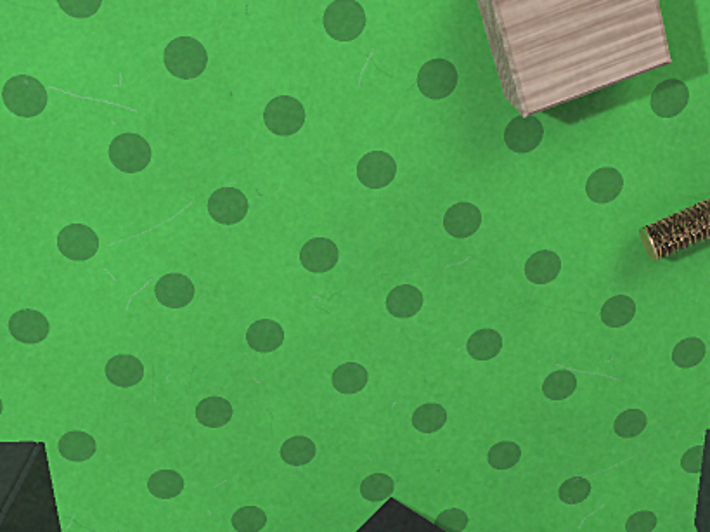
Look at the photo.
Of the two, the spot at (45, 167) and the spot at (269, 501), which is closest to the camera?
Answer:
spot at (45, 167)
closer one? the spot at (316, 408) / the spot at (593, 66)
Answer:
spot at (593, 66)
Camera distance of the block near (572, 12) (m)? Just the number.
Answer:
0.273
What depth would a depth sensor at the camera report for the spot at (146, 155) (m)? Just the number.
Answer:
0.300
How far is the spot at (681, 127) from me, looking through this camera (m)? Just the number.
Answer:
0.317
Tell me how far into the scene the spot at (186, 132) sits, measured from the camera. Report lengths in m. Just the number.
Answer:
0.298
